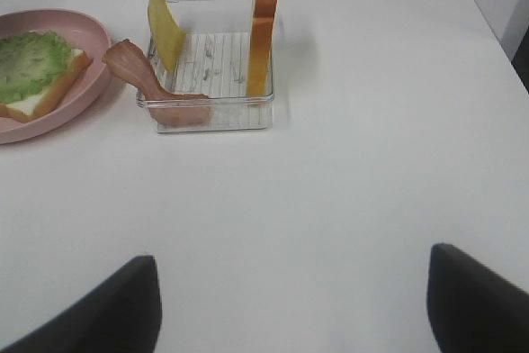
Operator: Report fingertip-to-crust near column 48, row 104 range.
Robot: 439 mm
